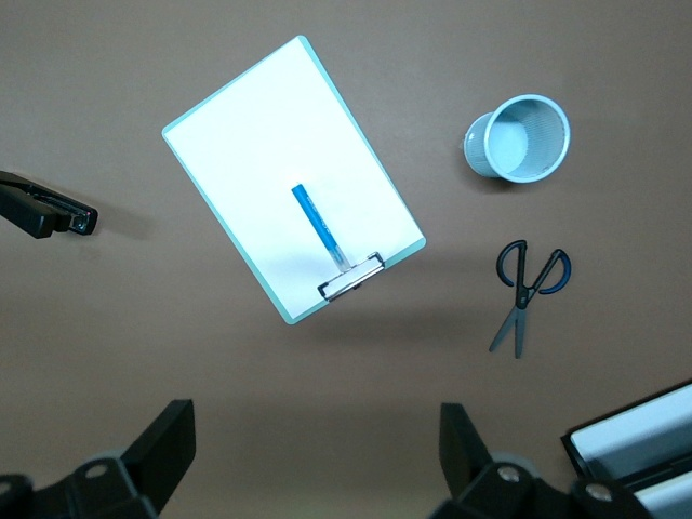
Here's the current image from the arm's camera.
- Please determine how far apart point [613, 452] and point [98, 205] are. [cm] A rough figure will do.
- 78 cm or so.
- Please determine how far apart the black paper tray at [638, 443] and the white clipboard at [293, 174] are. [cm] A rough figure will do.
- 59 cm or so.
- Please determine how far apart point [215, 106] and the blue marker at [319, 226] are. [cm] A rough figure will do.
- 20 cm or so.
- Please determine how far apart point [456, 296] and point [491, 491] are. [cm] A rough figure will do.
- 48 cm or so.
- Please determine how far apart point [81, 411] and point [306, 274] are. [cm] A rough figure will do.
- 40 cm or so.
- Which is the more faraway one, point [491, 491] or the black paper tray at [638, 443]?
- The black paper tray at [638, 443] is further away.
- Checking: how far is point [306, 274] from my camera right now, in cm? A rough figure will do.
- The depth is 57 cm.
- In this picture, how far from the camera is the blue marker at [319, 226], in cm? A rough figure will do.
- 54 cm.
